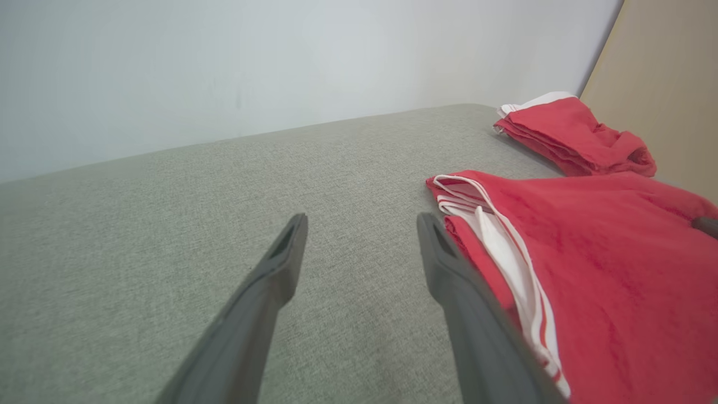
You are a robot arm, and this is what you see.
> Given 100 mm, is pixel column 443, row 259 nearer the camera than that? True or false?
true
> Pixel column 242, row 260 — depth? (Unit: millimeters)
about 170 mm
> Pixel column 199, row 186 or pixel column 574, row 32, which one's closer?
pixel column 199, row 186
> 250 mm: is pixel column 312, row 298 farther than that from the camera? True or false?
false
